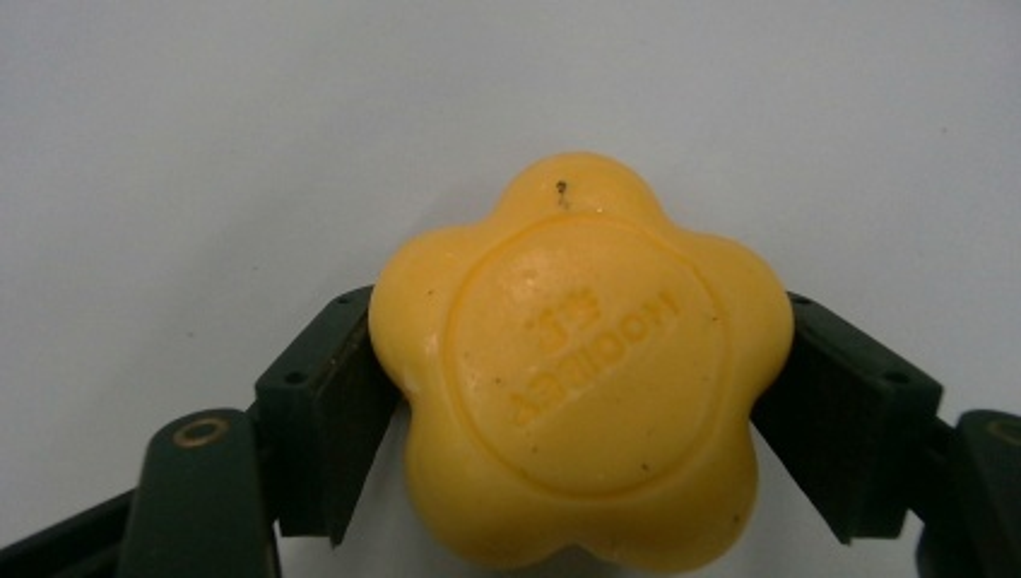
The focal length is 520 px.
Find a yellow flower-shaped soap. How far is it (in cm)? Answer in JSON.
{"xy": [583, 326], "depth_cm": 6.3}
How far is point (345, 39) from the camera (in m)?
0.13
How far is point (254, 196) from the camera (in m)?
0.12
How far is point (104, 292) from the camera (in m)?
0.11
